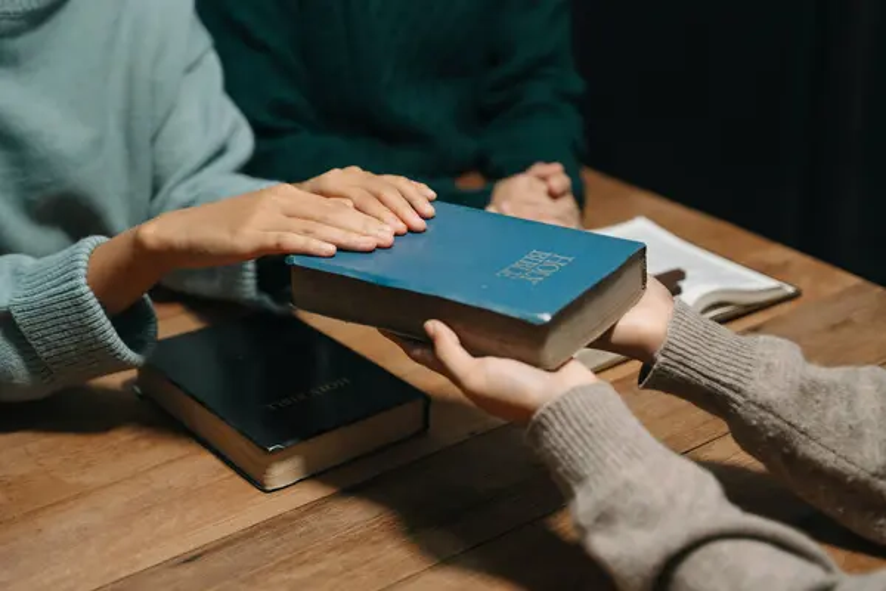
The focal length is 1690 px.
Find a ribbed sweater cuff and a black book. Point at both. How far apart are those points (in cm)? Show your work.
Ribbed sweater cuff: pixel (77, 319), depth ~ 120.1 cm
Black book: pixel (281, 396), depth ~ 121.4 cm
Gap across the image ~ 15.4 cm
Depth gap = 121.4 - 120.1 = 1.3 cm
Distance = sqrt(gap across the image**2 + depth gap**2) = sqrt(15.4**2 + 1.3**2) = 15.5 cm
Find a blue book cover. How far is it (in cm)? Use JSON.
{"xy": [488, 262], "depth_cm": 110.5}
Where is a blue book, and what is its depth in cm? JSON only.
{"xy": [482, 282], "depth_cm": 107.5}
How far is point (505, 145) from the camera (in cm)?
163.0
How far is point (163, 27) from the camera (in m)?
1.38
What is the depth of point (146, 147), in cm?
138.9
